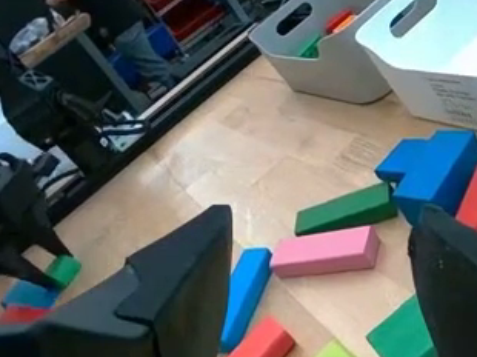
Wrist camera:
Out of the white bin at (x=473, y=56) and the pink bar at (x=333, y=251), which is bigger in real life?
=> white bin
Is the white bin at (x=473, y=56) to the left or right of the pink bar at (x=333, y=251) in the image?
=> right
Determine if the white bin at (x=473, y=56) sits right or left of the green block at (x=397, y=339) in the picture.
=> right
